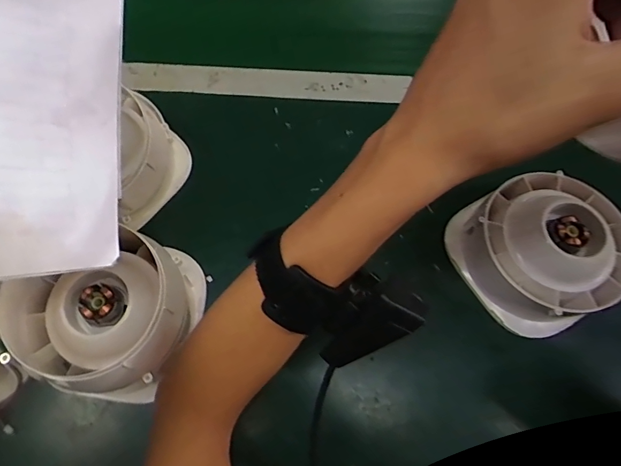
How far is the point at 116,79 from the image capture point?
232 millimetres

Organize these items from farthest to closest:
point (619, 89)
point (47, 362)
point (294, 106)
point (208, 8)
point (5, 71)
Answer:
point (208, 8)
point (294, 106)
point (47, 362)
point (5, 71)
point (619, 89)

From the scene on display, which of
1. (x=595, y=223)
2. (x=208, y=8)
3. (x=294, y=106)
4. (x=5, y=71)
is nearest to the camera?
(x=5, y=71)

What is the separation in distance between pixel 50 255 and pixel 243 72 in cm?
33.5

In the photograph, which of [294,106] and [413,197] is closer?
[413,197]

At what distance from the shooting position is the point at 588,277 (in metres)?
0.368

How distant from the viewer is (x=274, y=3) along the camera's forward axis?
82.5 cm

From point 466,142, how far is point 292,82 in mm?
338

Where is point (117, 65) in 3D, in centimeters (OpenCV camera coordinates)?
(-11.0, -9.5, 23.0)

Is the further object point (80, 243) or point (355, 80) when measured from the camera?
point (355, 80)

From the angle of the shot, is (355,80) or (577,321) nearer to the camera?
(577,321)

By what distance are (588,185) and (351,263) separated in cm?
29.7

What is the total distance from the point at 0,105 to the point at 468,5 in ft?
0.720

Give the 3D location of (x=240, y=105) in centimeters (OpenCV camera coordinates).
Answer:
(-7.8, -14.0, 45.9)

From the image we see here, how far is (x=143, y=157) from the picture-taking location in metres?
0.341

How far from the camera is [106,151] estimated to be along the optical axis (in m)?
0.236

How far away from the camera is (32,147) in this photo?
0.687 feet

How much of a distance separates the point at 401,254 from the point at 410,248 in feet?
0.036

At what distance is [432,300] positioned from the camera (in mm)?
428

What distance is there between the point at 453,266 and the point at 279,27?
2.161 feet

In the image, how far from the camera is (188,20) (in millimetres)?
907

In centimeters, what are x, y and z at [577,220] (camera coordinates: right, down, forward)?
(22.1, -1.0, 37.4)

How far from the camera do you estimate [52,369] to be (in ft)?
1.037
